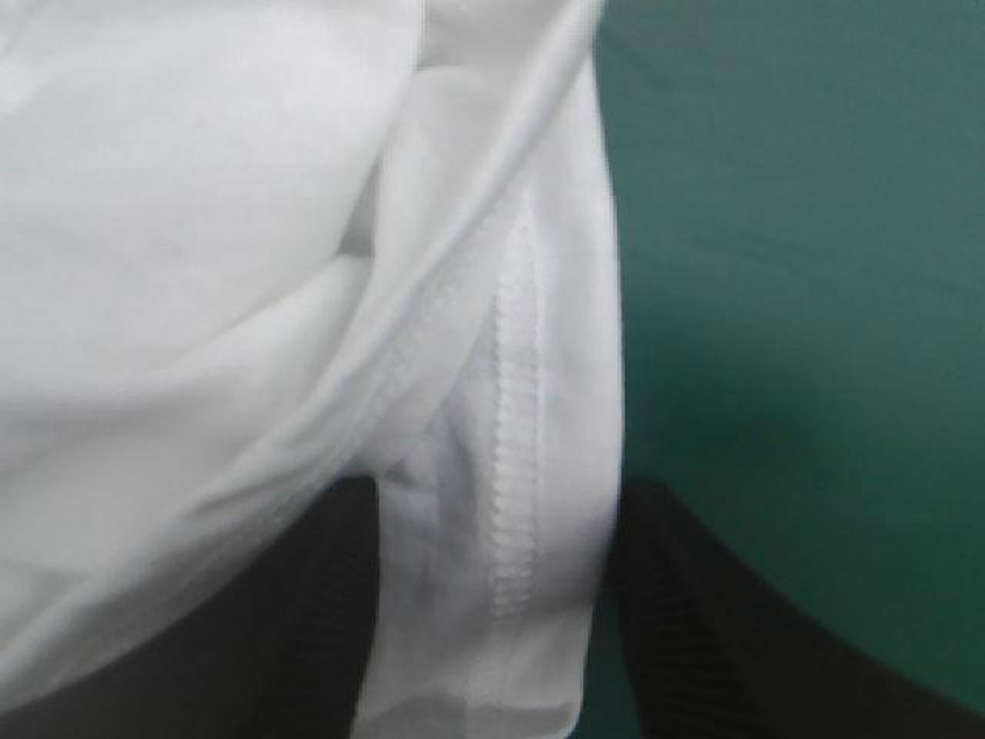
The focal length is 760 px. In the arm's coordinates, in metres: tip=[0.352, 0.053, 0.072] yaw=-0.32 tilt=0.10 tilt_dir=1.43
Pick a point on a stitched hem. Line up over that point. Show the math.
Stitched hem: at (511, 447)
Going straight down, the gripper lands at: (499, 533)
Error right in the image ≈ 0.001 m
Error up in the image ≈ 0.018 m
Image right, in the arm's axes = (cos(yaw), sin(yaw)) = (cos(-0.32), sin(-0.32)) = (0.949, -0.315)
Image up, in the arm's axes = (-sin(yaw), cos(yaw)) = (0.315, 0.949)
Move = error right × image right + error up × image up = 0.001 × (0.949, -0.315) + 0.018 × (0.315, 0.949) = (0.007, 0.017) m
Target = tip + move = (0.352, 0.053) + (0.007, 0.017) = (0.359, 0.070) m
Length of the move = √(0.007² + 0.017²) = 0.018 m
Lined up before the move (within 0.02 m)? 0.018 < 0.02, so yes
